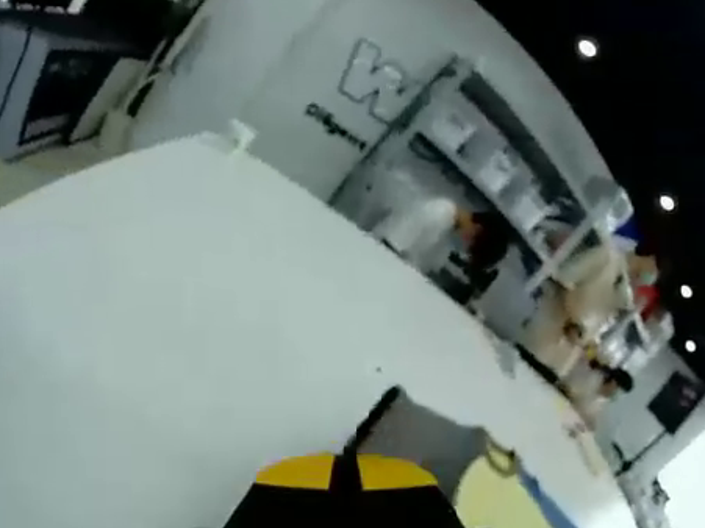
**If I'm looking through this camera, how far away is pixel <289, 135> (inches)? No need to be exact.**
78 inches.

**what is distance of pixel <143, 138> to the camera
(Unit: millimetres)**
1841 millimetres.

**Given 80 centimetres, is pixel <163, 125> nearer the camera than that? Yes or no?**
No.

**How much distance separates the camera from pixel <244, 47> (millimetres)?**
1761 millimetres.

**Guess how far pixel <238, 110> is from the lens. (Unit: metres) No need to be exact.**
1.91 metres.

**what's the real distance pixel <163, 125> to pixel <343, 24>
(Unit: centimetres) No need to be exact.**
136 centimetres.

